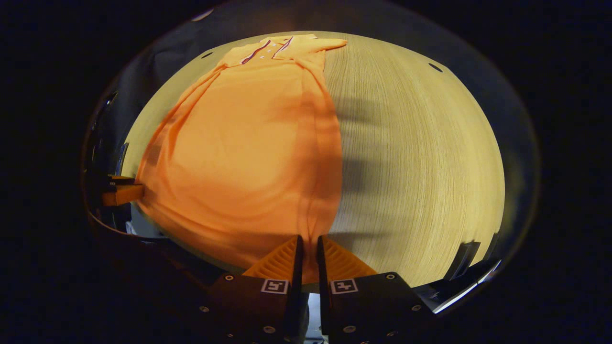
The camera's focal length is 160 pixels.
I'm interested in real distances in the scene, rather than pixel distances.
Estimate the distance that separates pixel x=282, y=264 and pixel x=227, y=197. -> It's about 3.7in.
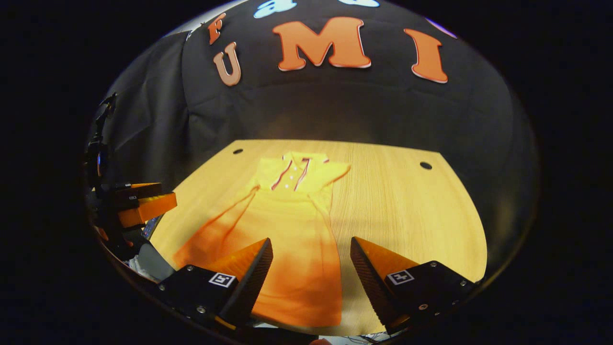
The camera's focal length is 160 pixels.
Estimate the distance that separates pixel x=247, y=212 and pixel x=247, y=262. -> It's about 10.6in.
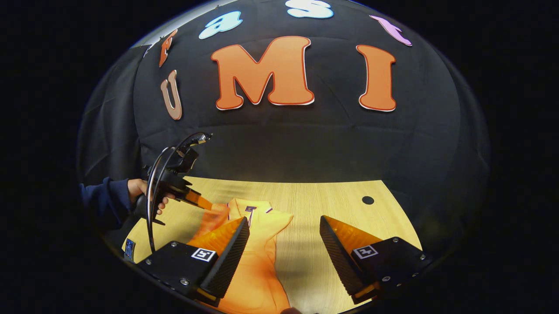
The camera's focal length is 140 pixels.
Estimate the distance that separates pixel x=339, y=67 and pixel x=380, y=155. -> It's about 16.7in.
